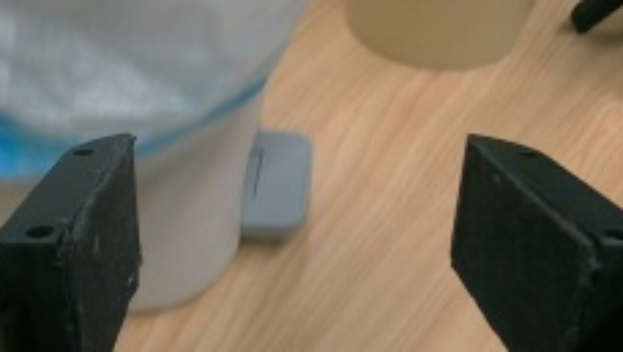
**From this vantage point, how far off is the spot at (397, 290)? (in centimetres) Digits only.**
30.8

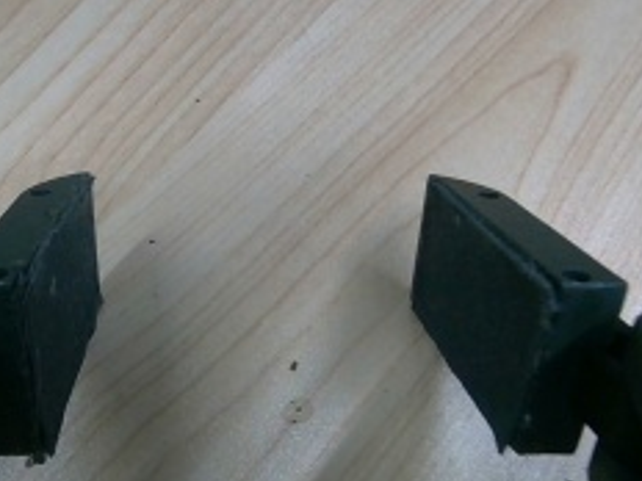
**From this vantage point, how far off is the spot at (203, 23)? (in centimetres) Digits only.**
13.1

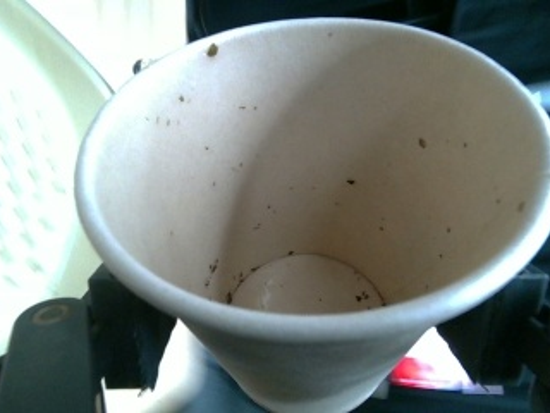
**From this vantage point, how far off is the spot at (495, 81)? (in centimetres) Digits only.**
7.0

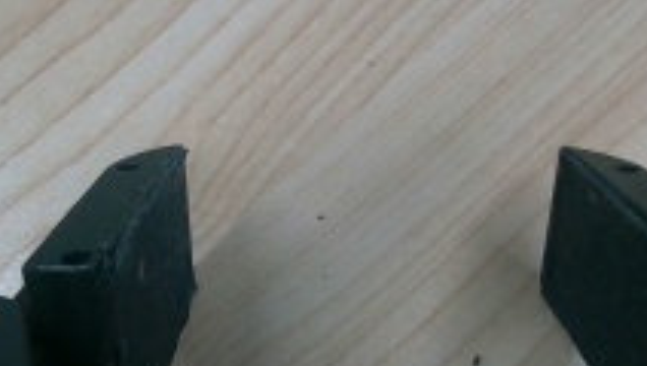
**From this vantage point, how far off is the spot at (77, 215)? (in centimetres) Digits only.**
7.7

